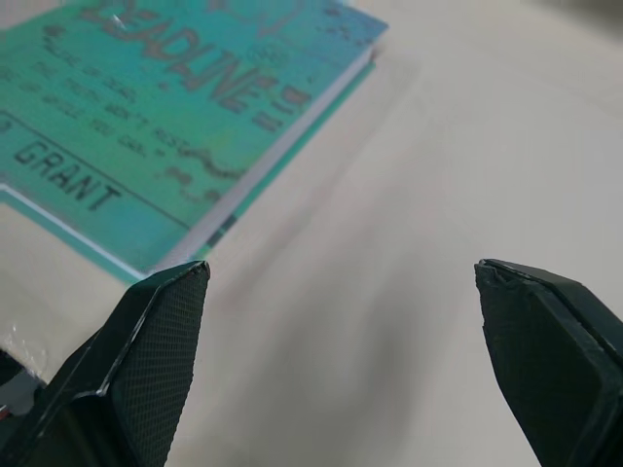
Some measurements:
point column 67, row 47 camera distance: 0.221 meters.
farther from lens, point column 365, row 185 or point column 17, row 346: Point column 365, row 185.
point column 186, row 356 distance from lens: 0.084 meters.
